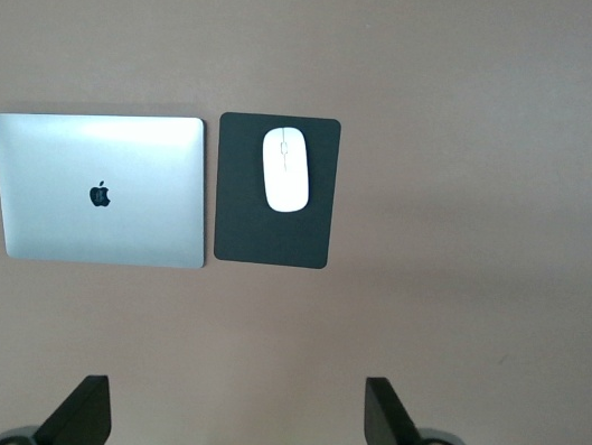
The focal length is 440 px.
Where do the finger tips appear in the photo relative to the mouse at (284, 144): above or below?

below

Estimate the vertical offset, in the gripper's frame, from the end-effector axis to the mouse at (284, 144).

14.6 centimetres up

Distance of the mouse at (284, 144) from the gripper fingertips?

about 44.8 centimetres

